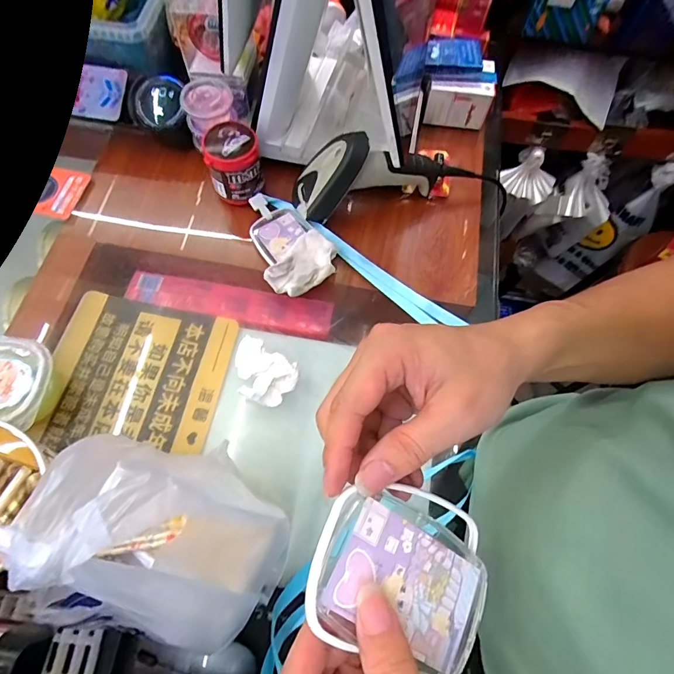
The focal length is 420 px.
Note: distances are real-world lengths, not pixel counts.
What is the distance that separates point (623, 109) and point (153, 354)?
3.430 feet

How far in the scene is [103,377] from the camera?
1.601ft

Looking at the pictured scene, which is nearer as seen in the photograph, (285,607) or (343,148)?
(285,607)

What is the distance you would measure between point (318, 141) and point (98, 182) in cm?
29.1

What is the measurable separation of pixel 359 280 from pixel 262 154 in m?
0.218

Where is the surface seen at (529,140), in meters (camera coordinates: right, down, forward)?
(0.419, -0.429, 0.912)

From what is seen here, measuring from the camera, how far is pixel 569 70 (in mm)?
823

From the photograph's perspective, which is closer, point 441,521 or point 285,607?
point 441,521

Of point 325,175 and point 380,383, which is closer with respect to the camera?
point 380,383

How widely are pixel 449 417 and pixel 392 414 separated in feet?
0.200

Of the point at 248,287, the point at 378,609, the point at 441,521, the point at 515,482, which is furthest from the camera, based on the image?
the point at 248,287

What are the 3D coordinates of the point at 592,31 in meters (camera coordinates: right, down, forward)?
(0.439, -0.525, 0.718)

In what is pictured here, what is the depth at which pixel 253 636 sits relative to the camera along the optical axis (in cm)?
35.6

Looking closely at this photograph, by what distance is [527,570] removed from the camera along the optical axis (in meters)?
0.271

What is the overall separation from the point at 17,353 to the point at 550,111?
982 millimetres

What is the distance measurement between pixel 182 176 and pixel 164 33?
0.177m

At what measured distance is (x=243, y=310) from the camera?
551mm

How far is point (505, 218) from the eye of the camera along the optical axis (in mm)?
1012

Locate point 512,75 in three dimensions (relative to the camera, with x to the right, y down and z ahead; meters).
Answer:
(0.347, -0.517, 0.825)

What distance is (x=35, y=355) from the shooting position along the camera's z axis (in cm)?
40.5

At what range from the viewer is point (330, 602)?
7.80 inches

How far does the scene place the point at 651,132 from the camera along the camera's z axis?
0.848 meters

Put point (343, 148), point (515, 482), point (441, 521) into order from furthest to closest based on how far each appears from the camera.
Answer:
point (343, 148) > point (515, 482) > point (441, 521)
